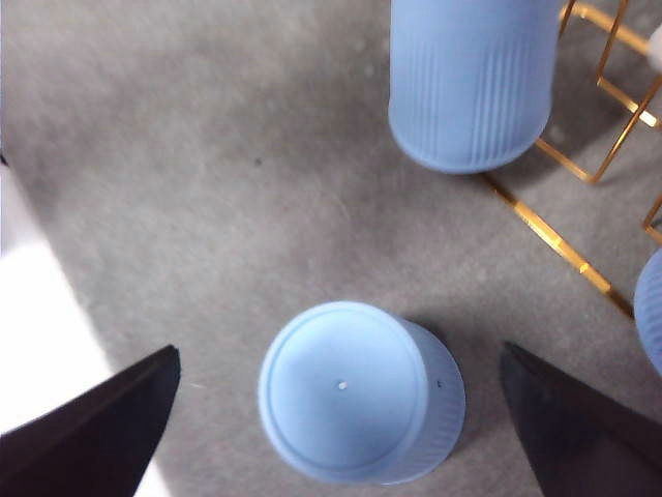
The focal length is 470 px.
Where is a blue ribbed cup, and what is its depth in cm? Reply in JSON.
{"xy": [472, 62], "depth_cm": 17.0}
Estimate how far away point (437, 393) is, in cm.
15.7
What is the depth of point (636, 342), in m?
0.230
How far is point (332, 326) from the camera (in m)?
0.158
